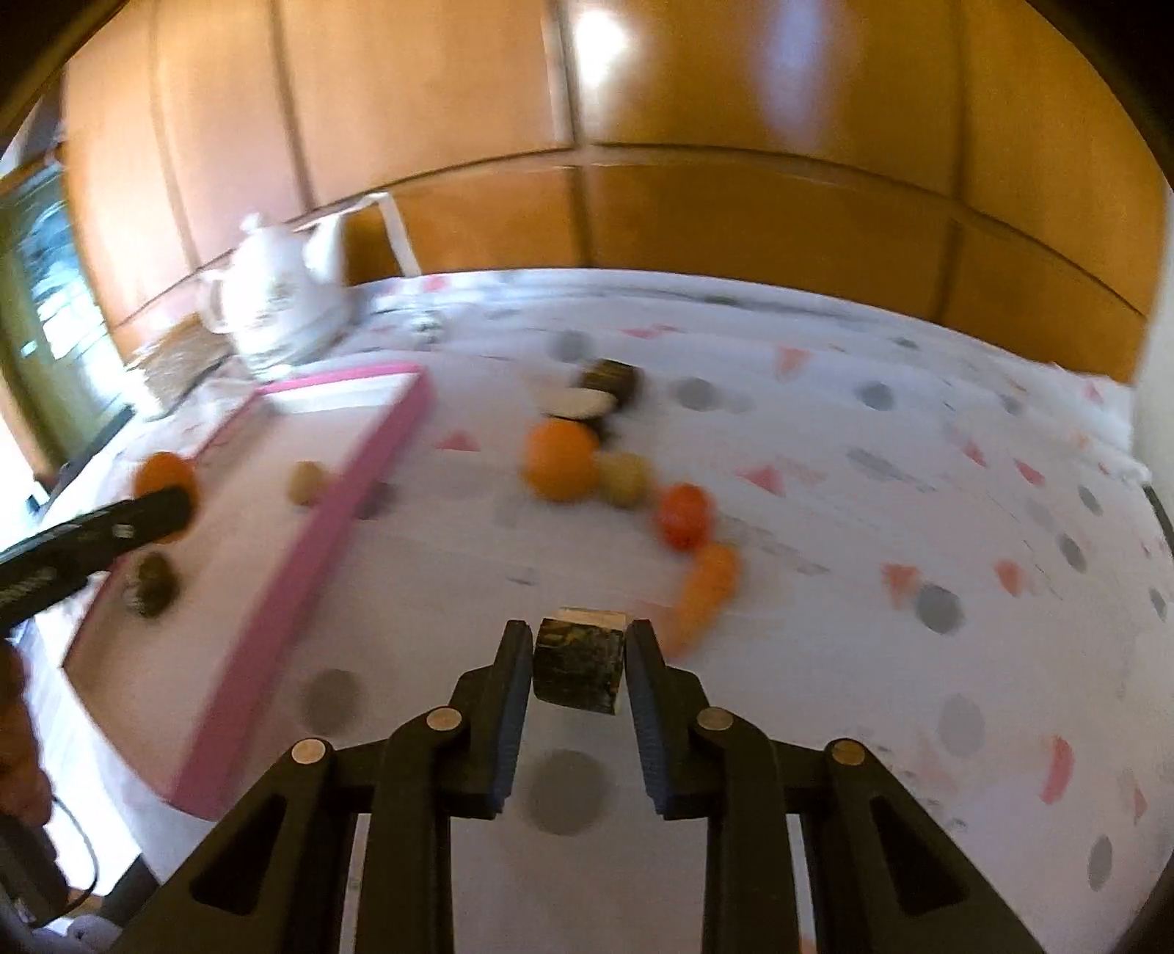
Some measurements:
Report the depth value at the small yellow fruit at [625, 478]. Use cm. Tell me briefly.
The distance between the lens and the small yellow fruit at [625, 478] is 21.8 centimeters.
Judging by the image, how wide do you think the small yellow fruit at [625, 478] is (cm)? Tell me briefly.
The real-world width of the small yellow fruit at [625, 478] is close to 2.4 centimeters.
